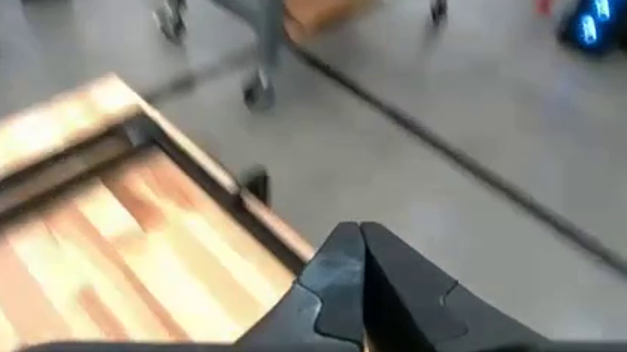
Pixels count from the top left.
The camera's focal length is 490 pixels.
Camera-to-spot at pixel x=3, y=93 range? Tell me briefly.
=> The depth is 1.82 m.
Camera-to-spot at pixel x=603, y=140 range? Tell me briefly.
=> The depth is 2.00 m.
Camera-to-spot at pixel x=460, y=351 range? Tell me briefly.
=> The depth is 0.06 m.
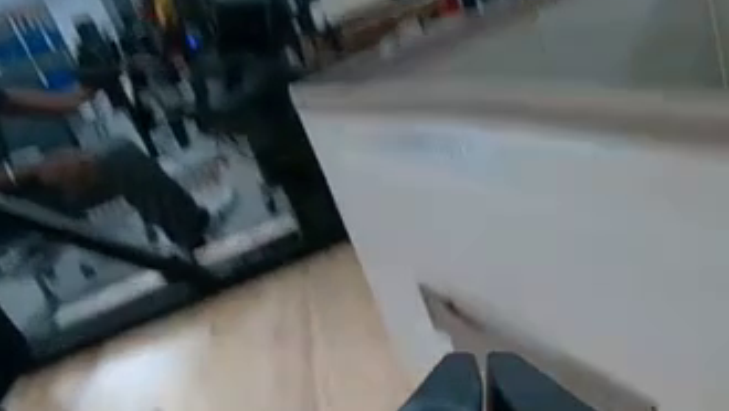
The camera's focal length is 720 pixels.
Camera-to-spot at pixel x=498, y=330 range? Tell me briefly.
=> The depth is 0.27 m.
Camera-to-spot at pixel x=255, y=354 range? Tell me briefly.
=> The depth is 0.60 m.
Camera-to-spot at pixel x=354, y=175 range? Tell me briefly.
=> The depth is 0.32 m.
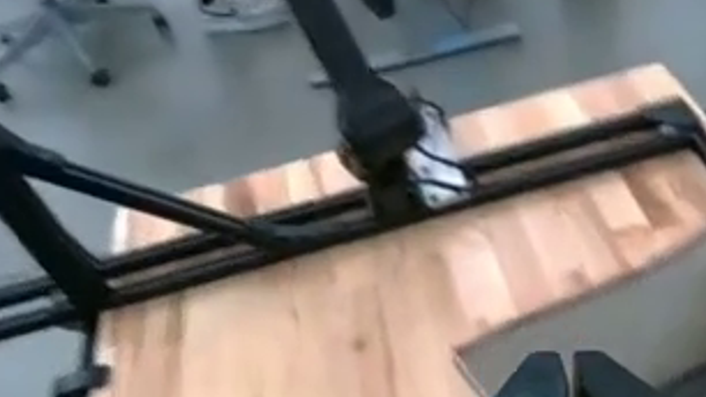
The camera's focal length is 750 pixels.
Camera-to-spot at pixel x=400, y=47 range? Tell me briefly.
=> The depth is 2.71 m.
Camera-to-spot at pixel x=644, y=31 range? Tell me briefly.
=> The depth is 2.41 m.
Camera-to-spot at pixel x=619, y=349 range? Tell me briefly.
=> The depth is 0.51 m.
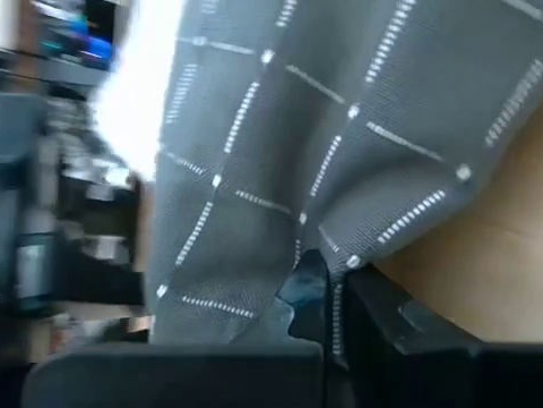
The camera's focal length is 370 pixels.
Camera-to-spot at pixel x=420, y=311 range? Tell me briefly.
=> The depth is 0.07 m.
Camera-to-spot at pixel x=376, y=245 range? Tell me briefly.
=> The depth is 0.09 m.
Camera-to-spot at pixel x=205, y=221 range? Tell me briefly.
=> The depth is 0.13 m.
